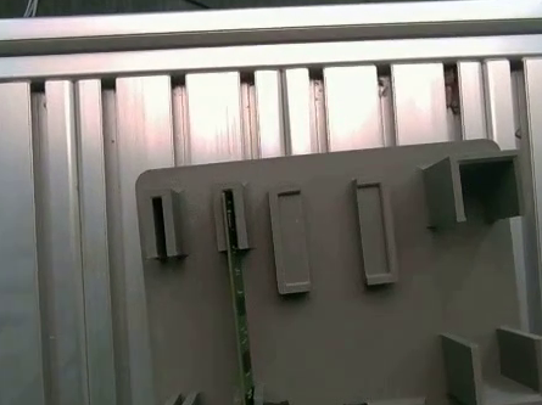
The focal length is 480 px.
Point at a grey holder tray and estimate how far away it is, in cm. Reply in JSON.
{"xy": [363, 271], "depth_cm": 26.2}
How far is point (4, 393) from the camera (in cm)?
26.5
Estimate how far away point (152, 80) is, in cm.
27.6
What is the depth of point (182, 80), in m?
0.282
